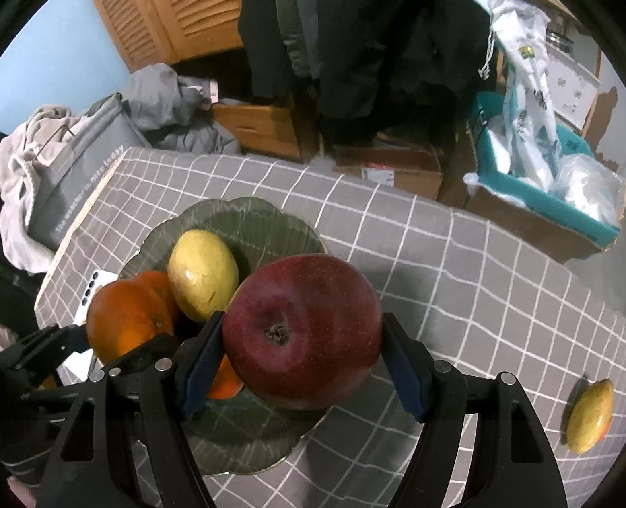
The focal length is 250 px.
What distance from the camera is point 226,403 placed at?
18.0 cm

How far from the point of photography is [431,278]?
185mm

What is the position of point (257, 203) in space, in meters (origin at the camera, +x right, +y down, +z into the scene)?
(-0.053, -0.049, 0.232)

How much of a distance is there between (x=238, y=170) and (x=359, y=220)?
6.26 inches

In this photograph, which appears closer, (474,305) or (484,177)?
(474,305)

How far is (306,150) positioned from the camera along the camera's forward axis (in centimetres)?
74.2

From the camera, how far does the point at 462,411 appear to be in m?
0.049

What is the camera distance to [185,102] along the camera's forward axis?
21.53 inches

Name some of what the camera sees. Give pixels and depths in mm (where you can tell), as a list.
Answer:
- grey checked tablecloth [454,282]: 179 mm
- yellow-red fruit [589,417]
- grey bag [80,170]
- teal crate [555,194]
- dark red apple [303,330]: 80 mm

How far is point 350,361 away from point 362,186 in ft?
0.637

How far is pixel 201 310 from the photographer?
18.0 cm

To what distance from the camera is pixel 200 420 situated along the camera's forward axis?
17.3cm

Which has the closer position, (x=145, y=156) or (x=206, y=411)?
(x=206, y=411)

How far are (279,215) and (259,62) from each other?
407 mm

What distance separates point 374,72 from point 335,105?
95mm

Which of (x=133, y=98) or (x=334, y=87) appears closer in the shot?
(x=334, y=87)

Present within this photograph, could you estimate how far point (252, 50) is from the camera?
370 mm

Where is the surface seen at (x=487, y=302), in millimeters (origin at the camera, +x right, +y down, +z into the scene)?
(147, 40, 169)
